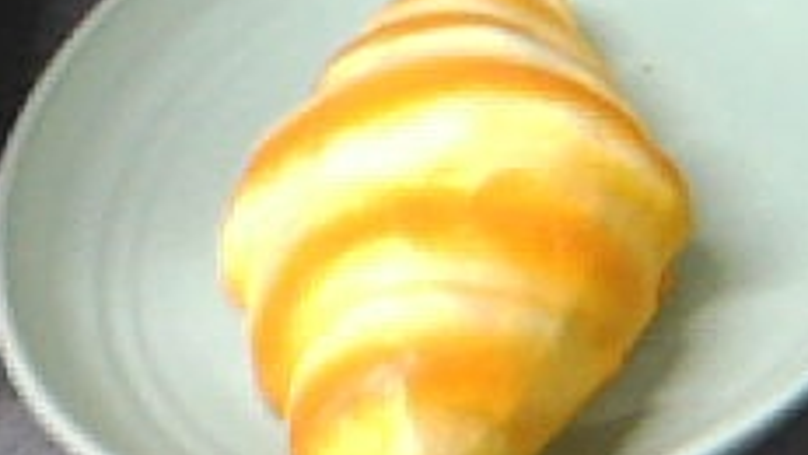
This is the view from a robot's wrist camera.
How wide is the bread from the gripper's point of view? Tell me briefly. 0.078 m, roughly.
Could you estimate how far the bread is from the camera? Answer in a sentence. That's 0.274 m.
